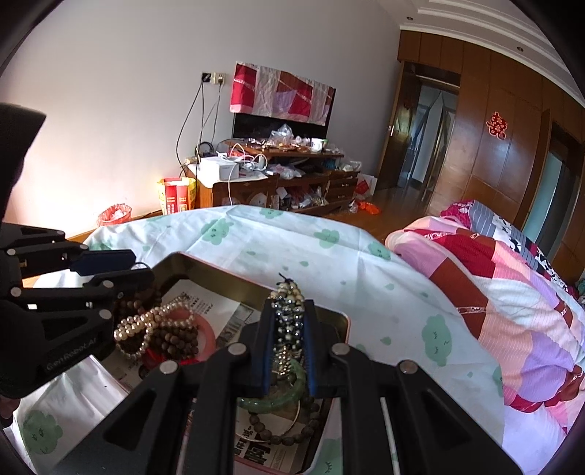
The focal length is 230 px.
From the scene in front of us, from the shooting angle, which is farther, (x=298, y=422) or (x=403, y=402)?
(x=298, y=422)

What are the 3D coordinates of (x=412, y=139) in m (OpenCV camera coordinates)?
(2.262, -1.946, 3.174)

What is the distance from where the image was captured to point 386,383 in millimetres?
62

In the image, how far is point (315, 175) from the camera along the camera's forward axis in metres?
1.630

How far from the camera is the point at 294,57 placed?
1293mm

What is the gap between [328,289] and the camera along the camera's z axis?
28.3 cm

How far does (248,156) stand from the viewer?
1.311m

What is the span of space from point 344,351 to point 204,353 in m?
0.147

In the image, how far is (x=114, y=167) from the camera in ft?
3.383

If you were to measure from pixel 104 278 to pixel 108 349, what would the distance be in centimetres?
10.4

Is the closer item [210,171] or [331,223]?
[331,223]

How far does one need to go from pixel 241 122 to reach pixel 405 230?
1201 mm

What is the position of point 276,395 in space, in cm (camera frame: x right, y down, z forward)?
(-0.6, 10.6, 13.7)

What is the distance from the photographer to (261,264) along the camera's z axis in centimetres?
30.5

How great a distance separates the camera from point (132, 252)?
0.491 feet

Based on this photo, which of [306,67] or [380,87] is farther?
[380,87]

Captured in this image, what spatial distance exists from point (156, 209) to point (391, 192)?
3.240 meters
